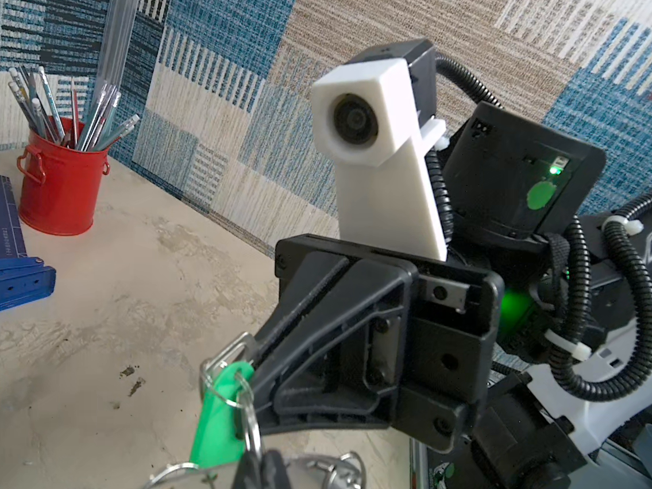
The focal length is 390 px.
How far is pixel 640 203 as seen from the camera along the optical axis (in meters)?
0.31

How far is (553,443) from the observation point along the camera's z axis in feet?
1.20

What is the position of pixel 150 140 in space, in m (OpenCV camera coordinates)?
(-0.361, -0.199, 0.737)

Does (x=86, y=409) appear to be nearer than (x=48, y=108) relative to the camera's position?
Yes

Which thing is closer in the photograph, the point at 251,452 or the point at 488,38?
the point at 251,452

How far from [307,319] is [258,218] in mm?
620

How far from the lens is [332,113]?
15.7cm

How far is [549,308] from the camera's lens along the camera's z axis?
24.8cm

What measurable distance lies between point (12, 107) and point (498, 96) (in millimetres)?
748

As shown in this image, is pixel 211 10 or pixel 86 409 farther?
pixel 211 10

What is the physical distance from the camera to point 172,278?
502 mm

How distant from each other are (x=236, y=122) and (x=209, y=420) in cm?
64.7

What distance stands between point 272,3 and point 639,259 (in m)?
0.58

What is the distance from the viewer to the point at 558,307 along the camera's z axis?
0.25 meters

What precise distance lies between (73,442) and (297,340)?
0.27 m

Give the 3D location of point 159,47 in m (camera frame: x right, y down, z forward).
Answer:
(-0.311, -0.341, 0.675)

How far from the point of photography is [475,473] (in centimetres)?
40.1

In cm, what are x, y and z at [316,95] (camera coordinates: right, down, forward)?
(-0.5, -5.6, 15.7)

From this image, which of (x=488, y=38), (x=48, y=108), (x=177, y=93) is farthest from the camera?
(x=177, y=93)

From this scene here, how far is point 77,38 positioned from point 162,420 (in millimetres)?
627

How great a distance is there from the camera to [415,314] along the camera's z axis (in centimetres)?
17.4

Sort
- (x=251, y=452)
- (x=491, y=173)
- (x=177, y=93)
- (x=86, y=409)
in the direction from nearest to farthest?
1. (x=251, y=452)
2. (x=491, y=173)
3. (x=86, y=409)
4. (x=177, y=93)

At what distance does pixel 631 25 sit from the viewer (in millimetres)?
562
